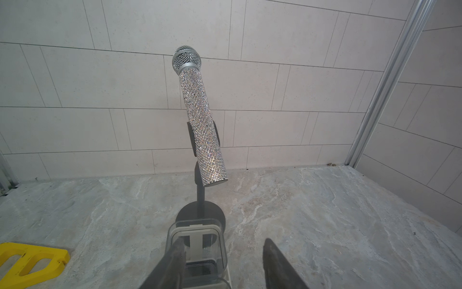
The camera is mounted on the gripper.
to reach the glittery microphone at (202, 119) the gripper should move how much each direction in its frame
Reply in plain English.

0.033 meters to the left, 0.018 meters up and 0.174 meters forward in the hand's frame.

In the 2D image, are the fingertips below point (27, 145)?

Yes.

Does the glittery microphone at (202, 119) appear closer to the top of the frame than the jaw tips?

Yes.

